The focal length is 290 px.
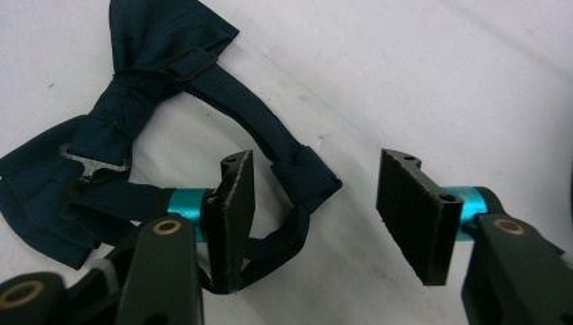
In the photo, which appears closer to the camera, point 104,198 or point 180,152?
point 104,198

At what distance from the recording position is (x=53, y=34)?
0.141m

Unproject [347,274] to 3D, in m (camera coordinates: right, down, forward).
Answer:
(0.023, 0.041, 0.108)

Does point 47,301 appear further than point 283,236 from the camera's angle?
No

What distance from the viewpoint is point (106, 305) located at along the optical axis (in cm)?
4.9

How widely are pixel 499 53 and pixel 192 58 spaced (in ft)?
0.430

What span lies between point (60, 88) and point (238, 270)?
0.124 metres

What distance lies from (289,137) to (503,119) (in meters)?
0.089

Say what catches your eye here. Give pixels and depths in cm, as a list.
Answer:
- strap (304, 178): 10.5 cm

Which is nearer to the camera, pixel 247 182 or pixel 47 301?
pixel 47 301

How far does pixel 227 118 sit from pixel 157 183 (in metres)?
0.039

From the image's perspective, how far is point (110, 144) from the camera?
0.359 ft

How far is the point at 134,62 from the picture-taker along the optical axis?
11.6cm

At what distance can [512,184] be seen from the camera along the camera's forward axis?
0.373 feet

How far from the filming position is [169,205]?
73 millimetres

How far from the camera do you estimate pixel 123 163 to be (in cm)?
11.4

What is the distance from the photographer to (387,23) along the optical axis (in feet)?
0.445

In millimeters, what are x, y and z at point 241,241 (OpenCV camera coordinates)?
(-12, 21, 77)
